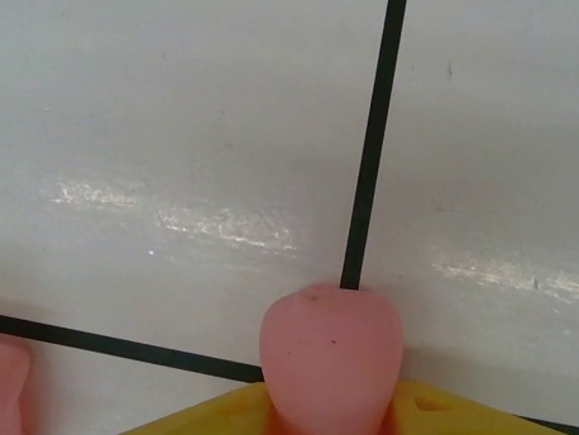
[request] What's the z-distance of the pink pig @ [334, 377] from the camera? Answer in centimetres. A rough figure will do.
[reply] Looks like 8 centimetres.
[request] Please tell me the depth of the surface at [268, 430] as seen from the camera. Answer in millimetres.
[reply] Looks like 77 millimetres.
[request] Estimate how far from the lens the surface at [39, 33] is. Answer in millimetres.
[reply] 116 millimetres.
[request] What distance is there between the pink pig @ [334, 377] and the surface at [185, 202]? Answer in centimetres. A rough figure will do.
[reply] Roughly 5 centimetres.
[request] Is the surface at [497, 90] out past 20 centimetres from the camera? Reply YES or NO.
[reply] NO
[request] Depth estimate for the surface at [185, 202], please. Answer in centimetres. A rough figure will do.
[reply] It's about 11 centimetres away.
